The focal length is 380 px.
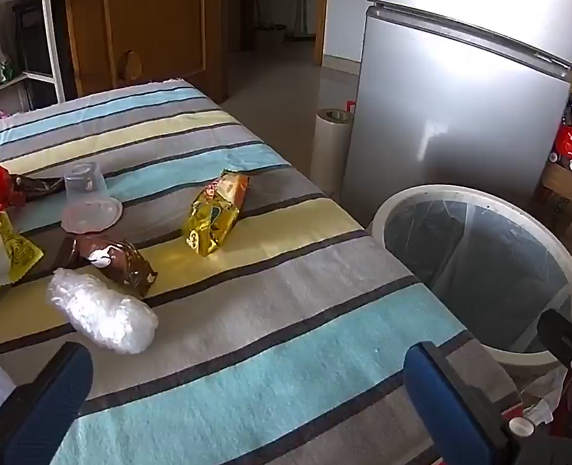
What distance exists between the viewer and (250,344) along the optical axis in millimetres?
183

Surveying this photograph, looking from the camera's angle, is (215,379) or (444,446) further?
(215,379)

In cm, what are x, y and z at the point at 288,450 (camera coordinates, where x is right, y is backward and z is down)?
(0.3, -14.1, 9.2)

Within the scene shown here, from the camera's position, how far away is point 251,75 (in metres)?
2.27

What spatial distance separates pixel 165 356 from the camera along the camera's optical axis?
0.17 metres

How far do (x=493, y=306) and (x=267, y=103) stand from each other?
1.68m

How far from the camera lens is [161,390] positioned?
15.8 cm

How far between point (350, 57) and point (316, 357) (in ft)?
8.71

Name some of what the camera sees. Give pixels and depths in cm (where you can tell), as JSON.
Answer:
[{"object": "brown wrapper", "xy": [120, 259], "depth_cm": 19.6}, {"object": "striped tablecloth", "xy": [252, 366], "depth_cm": 17.3}, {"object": "gold snack wrapper", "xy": [218, 210], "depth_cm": 20.5}, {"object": "clear cup", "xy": [85, 181]}, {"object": "white foam wad", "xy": [105, 311], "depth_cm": 16.1}, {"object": "silver fridge", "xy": [466, 18], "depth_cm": 61.4}]

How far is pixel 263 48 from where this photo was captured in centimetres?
300.4

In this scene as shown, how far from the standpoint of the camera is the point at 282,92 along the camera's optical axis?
2.03m

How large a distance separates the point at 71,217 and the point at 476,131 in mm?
777

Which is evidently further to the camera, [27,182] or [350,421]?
[27,182]

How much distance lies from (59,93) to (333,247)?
111.2cm

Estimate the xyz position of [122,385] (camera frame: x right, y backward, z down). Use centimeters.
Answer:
(-7.6, -15.6, 7.3)

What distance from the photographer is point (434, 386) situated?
8.9cm

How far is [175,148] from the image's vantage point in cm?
34.1

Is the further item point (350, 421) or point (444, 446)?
point (350, 421)
